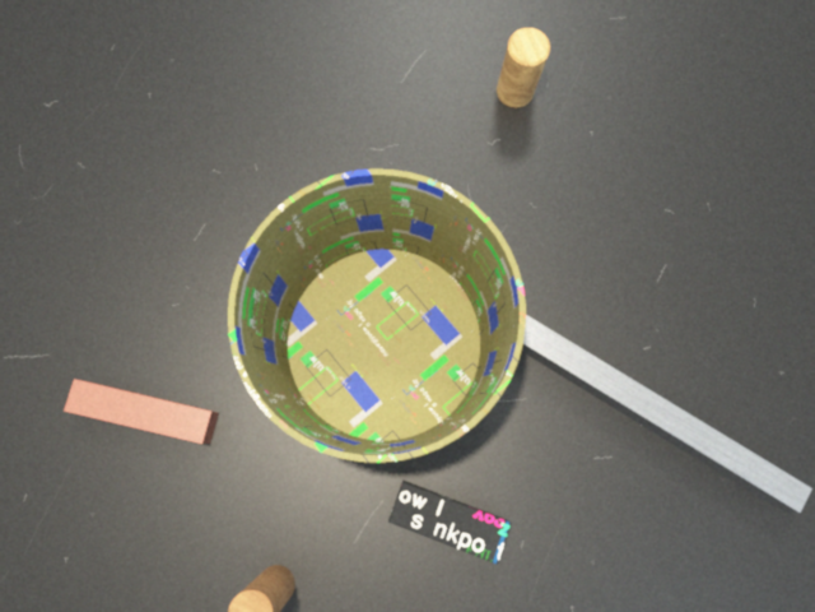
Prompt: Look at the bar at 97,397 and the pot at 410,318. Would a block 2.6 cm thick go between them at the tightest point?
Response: Yep.

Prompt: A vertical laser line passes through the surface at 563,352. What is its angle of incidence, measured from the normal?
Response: 0 degrees.

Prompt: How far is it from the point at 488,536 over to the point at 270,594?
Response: 11.4 cm.

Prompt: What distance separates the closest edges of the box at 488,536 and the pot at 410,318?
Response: 1.9 cm.

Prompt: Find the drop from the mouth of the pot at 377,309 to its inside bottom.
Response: 9.9 cm.

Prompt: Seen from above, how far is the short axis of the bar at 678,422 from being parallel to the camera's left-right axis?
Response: 59 degrees.

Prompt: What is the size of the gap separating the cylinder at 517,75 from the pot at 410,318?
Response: 10.5 cm.

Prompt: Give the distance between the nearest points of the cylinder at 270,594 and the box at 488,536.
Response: 5.9 cm.

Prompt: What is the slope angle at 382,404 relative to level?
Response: 0 degrees.

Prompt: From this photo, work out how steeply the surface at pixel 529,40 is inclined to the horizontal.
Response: 0 degrees.

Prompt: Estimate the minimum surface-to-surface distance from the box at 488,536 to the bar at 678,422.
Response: 8.4 cm.

